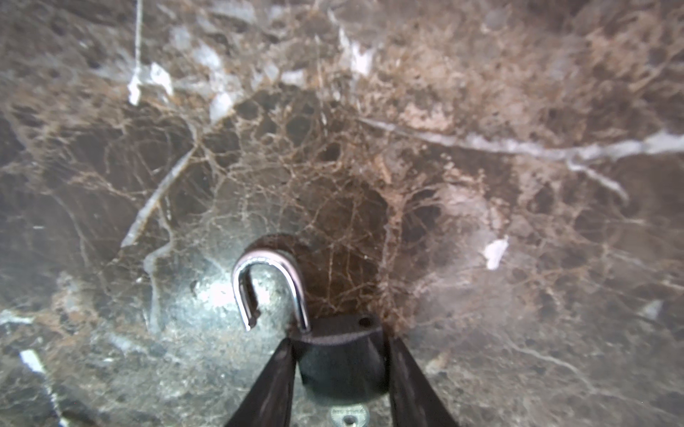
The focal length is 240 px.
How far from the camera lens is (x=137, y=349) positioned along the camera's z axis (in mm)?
98

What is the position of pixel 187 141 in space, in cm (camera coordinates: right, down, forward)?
(-4.9, -2.2, 7.7)

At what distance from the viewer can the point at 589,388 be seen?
102 mm

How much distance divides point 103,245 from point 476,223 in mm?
134

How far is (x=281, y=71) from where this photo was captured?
0.236 feet

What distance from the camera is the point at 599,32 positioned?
69mm

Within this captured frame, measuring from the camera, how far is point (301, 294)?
0.09 meters

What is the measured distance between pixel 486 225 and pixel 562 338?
0.192ft

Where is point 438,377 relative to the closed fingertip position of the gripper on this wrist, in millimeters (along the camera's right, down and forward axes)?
(42, 14, 7)

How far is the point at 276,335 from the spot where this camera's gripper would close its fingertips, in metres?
0.03

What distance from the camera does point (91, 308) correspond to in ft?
0.31

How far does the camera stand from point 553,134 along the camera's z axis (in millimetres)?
76

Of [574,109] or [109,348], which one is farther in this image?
[109,348]

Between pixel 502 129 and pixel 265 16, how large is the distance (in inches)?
3.08

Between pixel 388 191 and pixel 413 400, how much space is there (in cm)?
5.6

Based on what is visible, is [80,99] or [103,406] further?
[103,406]

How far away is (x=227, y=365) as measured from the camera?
0.328 feet

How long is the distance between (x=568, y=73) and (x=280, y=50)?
0.283 feet

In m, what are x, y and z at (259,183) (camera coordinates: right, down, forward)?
(-0.027, -0.010, 0.081)

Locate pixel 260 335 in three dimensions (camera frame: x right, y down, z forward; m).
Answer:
(-0.032, 0.046, 0.096)

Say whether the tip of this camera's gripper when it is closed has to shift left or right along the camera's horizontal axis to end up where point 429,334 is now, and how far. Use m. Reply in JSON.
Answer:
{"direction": "right", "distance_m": 0.037}

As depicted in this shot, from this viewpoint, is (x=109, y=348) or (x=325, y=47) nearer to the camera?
(x=325, y=47)

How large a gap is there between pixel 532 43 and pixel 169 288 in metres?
0.14

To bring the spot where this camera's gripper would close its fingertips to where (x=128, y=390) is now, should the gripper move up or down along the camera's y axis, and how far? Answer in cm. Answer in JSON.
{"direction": "down", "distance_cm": 2.1}

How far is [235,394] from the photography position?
0.10 metres
